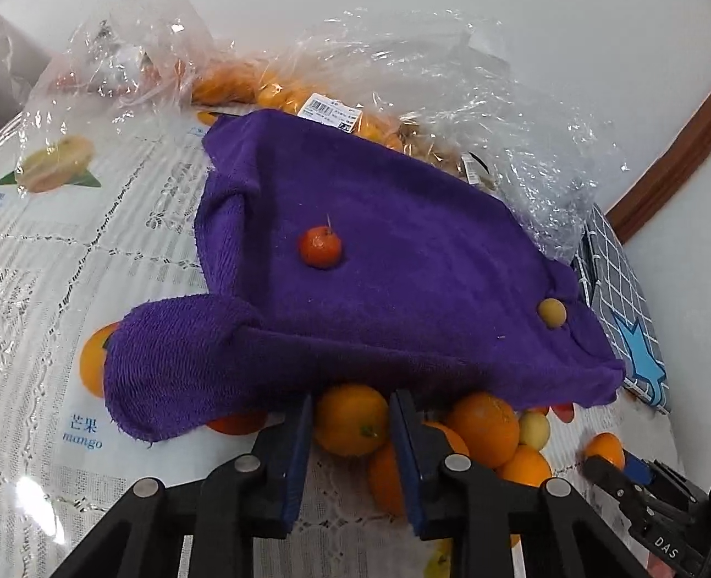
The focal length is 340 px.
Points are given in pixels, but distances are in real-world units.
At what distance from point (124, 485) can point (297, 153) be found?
238 mm

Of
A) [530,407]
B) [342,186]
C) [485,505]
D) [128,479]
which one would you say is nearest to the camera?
[485,505]

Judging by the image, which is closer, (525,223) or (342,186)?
(342,186)

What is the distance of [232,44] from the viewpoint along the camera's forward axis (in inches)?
12.06

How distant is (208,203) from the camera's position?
13.9 centimetres

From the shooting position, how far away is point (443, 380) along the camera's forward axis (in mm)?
142

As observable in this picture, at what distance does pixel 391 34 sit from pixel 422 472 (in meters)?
0.42

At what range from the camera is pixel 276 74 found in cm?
30.2

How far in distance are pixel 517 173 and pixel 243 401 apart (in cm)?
37.5

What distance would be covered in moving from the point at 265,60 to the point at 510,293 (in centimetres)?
34.7

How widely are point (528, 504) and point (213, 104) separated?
1.225ft

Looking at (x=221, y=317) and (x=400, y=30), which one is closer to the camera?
(x=221, y=317)

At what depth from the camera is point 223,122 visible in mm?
248

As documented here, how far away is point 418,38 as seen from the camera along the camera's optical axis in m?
0.32

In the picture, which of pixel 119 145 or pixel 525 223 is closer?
pixel 119 145

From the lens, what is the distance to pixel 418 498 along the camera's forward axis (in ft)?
0.22

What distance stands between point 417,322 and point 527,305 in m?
0.14

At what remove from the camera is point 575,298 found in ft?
0.93

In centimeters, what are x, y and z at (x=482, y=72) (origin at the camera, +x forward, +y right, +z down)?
(34.5, 16.1, -27.9)

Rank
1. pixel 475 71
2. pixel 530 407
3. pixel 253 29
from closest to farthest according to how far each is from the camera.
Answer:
pixel 530 407
pixel 253 29
pixel 475 71

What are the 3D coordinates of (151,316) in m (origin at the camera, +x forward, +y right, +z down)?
(0.097, -0.067, 0.008)

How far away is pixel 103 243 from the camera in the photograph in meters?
0.14

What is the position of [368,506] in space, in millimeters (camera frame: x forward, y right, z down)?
(118, 5, 89)
